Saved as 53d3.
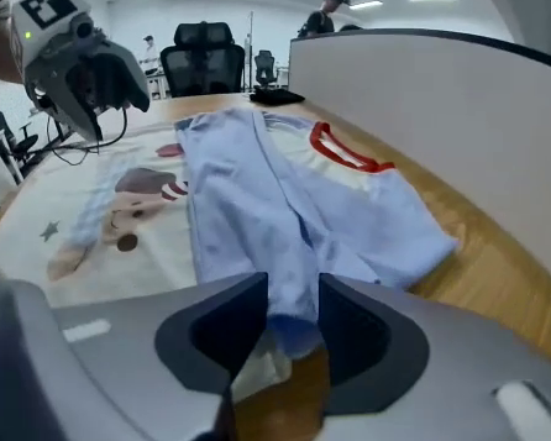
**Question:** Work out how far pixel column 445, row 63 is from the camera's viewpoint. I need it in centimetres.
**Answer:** around 15.7 cm

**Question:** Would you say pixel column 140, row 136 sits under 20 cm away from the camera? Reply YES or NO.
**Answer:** NO

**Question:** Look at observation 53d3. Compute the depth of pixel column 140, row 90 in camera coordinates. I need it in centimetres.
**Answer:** around 15.2 cm

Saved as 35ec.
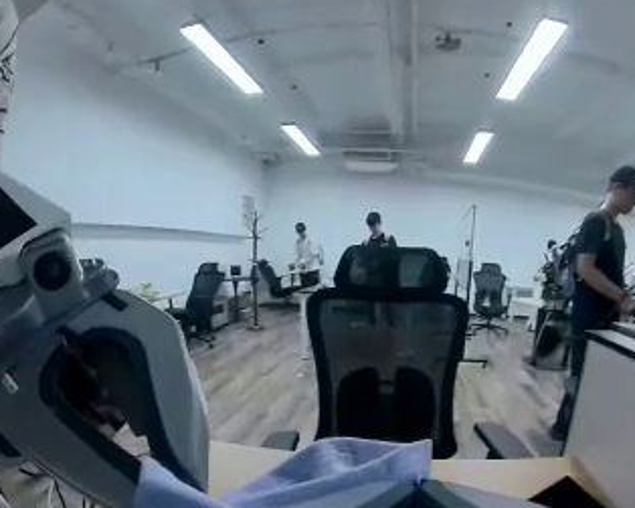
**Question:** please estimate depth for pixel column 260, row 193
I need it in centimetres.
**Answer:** around 640.3 cm

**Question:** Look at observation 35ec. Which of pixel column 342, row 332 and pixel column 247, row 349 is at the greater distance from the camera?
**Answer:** pixel column 247, row 349

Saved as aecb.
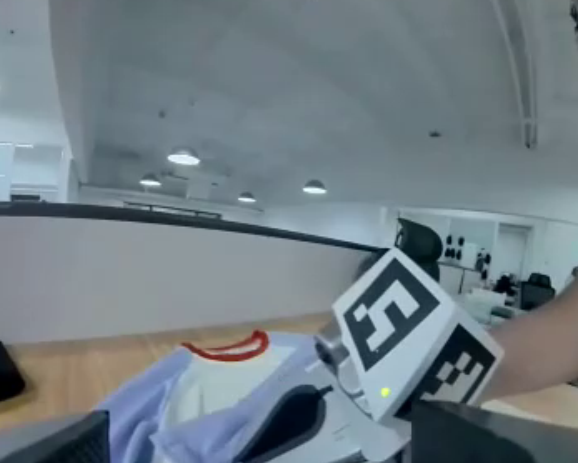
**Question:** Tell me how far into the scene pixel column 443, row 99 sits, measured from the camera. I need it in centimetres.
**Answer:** around 359.1 cm

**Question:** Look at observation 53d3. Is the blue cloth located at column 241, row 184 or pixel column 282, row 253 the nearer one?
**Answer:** pixel column 282, row 253

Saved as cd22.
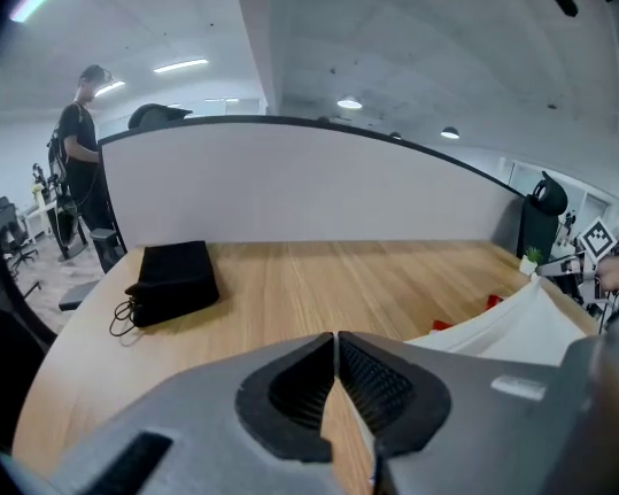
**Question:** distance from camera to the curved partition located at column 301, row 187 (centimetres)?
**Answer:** around 32.6 cm

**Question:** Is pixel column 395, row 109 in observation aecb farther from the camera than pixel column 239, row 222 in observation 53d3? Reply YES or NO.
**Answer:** YES

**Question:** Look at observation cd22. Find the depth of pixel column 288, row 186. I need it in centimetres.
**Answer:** around 32.1 cm

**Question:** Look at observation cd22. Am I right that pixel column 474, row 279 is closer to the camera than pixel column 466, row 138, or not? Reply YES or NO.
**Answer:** YES

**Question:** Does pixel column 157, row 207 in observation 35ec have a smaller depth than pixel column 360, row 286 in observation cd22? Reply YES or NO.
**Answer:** NO

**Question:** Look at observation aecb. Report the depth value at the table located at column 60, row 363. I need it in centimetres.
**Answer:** around 26.1 cm

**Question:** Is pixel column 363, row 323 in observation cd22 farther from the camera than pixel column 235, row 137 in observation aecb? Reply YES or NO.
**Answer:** NO

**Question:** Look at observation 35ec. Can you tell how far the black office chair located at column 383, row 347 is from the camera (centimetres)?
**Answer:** around 90.8 cm

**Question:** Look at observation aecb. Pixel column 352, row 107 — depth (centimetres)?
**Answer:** around 435.5 cm

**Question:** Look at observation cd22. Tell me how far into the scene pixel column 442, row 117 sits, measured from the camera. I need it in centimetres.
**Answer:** around 368.0 cm

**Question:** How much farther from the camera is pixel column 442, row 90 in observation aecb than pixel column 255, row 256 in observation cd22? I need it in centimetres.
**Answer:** 309.6 cm

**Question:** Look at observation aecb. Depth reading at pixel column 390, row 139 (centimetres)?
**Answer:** around 524.0 cm

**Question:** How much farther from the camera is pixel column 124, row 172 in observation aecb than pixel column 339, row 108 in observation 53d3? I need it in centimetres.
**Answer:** 496.4 cm

